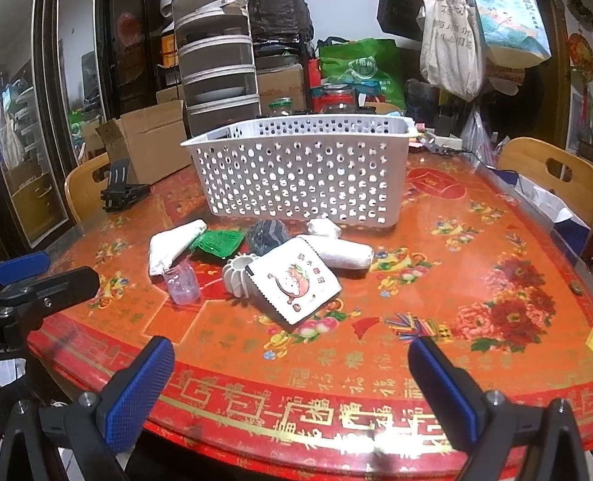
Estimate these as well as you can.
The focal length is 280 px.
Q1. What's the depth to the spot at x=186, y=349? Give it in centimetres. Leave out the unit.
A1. 20.5

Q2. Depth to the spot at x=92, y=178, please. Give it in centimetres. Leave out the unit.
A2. 66.4

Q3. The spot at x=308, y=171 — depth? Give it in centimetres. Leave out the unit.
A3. 30.0

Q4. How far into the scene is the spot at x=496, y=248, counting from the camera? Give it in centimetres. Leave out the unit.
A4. 28.0

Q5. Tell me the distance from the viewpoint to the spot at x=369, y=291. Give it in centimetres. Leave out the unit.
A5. 24.6

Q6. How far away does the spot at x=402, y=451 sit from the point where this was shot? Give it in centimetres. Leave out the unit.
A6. 12.1

